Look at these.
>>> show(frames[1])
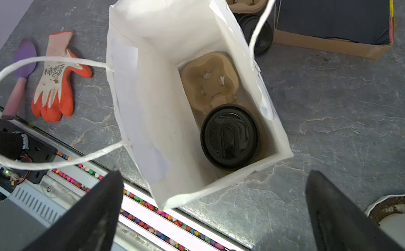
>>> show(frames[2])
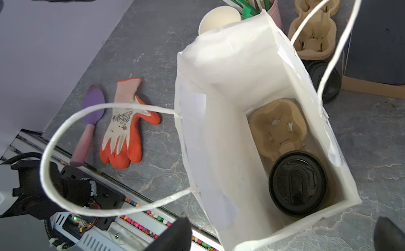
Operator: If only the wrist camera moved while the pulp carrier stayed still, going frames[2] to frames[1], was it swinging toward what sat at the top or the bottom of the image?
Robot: the bottom
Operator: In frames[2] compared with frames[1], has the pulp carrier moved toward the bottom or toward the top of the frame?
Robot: toward the bottom
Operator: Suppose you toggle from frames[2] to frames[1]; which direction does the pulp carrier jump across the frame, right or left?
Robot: left
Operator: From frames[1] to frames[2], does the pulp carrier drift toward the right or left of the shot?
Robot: right
